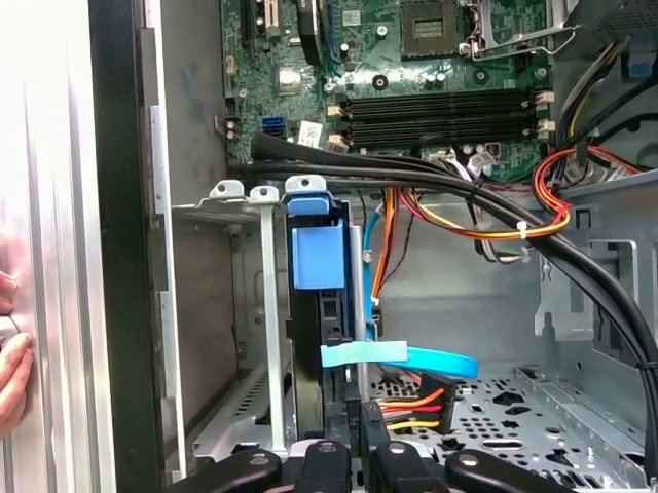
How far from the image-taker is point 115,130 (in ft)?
0.527

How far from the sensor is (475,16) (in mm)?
295

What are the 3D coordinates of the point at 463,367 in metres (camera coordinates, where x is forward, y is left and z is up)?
(0.169, -0.056, -0.049)

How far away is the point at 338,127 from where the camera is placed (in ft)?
0.966

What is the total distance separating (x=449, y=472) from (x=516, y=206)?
0.176m

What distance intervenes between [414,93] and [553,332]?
7.68 inches

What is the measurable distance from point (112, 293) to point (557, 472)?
0.215 metres

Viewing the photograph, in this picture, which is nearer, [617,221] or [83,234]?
[617,221]

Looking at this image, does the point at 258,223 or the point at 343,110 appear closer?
the point at 343,110

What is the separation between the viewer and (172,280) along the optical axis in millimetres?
168

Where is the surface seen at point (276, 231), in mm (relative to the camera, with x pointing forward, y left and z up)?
(180, 23, 8)

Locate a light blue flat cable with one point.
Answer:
(412,356)

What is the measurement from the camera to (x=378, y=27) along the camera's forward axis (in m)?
0.302

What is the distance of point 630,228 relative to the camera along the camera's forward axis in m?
0.219

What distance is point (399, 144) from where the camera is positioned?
0.302m

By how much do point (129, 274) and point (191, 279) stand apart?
0.283ft

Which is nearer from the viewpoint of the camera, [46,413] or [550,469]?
[550,469]

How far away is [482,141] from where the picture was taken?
300mm
